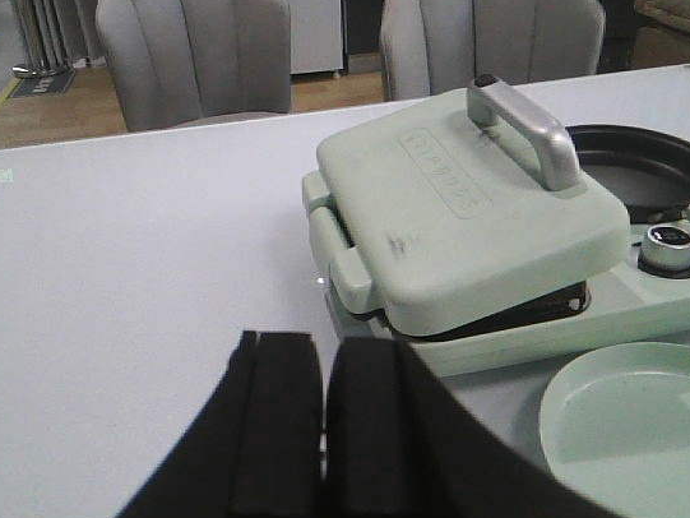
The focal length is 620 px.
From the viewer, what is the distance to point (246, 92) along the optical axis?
1.71 m

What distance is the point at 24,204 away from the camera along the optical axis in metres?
0.70

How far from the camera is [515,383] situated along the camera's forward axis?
17.47 inches

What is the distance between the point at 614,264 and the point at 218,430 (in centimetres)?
36.4

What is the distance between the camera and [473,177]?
45.3 centimetres

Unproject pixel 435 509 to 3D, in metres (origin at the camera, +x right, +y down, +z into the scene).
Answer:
(0.010, 0.029, 0.075)

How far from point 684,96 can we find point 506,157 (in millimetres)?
578

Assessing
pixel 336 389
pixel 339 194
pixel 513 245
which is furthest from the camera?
pixel 339 194

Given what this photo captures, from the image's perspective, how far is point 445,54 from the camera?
1.37m

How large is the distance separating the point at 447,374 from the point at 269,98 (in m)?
1.42

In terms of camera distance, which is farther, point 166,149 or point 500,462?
point 166,149

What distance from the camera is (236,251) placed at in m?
0.61

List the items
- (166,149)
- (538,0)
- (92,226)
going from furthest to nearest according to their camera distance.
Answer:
(538,0) > (166,149) > (92,226)

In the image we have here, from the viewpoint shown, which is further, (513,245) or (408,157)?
(408,157)

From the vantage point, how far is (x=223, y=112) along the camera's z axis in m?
1.74

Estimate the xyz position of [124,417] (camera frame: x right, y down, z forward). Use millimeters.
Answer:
(-153, 109, 437)

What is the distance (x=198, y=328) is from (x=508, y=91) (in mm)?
306

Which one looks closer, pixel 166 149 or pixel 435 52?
pixel 166 149

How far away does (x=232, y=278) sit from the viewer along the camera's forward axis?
56.8cm

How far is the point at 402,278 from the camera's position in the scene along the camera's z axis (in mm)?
392

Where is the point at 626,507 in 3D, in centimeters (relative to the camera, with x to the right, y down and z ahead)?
(15.7, 13.8, 36.1)

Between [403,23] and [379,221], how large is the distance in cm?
95.6

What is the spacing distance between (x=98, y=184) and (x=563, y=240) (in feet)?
1.83
